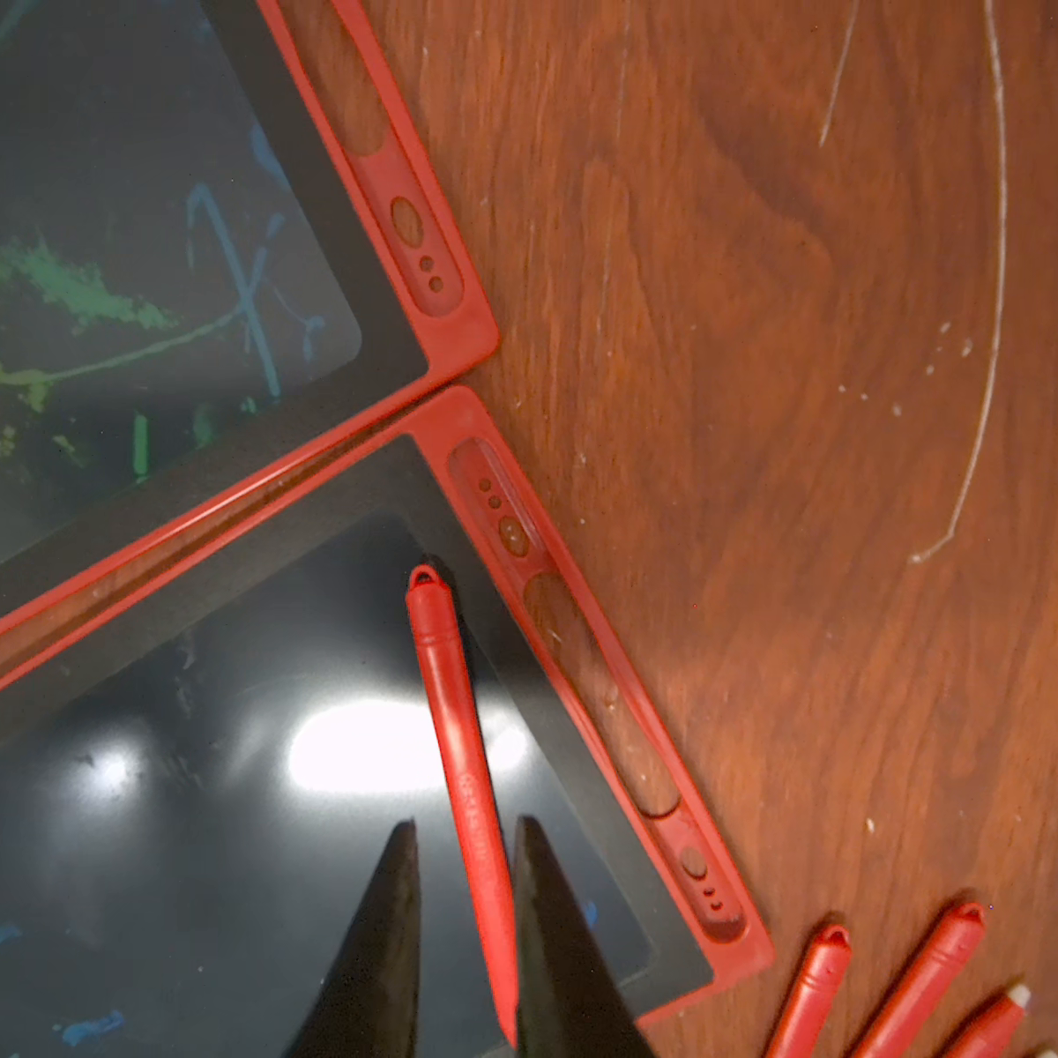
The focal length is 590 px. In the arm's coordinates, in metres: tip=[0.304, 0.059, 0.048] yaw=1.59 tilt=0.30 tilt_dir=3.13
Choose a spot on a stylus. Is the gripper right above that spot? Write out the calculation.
Stylus: at (461, 731)
Going straight down, the gripper lands at: (479, 746)
Error right in the image ~ -0.004 m
Error up in the image ~ 0.003 m
Image right, in the arm's axes = (cos(yaw), sin(yaw)) = (cos(1.59), sin(1.59)) = (-0.019, 1.000)
Image up, in the arm's axes = (-sin(yaw), cos(yaw)) = (-1.000, -0.019)
Move = error right * image right + error up * image up = -0.004 * (-0.019, 1.000) + 0.003 * (-1.000, -0.019) = (-0.003, -0.004) m
Target = tip + move = (0.304, 0.059) + (-0.003, -0.004) = (0.301, 0.055) m
Length of the move = sqrt((-0.003)**2 + (-0.004)**2) = 0.005 m
Lined up (within 0.02 m)? 0.005 < 0.02, so yes
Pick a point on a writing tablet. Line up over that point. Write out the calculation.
Writing tablet: at (22, 872)
Going straight down, the gripper lands at: (479, 746)
Error right in the image ~ -0.107 m
Error up in the image ~ -0.034 m
Image right, in the arm's axes = (cos(yaw), sin(yaw)) = (cos(1.59), sin(1.59)) = (-0.019, 1.000)
Image up, in the arm's axes = (-sin(yaw), cos(yaw)) = (-1.000, -0.019)
Move = error right * image right + error up * image up = -0.107 * (-0.019, 1.000) + (-0.034) * (-1.000, -0.019) = (0.036, -0.106) m
Target = tip + move = (0.304, 0.059) + (0.036, -0.106) = (0.340, -0.047) m
Length of the move = sqrt(0.036**2 + (-0.106)**2) = 0.112 m
Already lined up (within 0.02 m)? 0.112 >= 0.02, so no
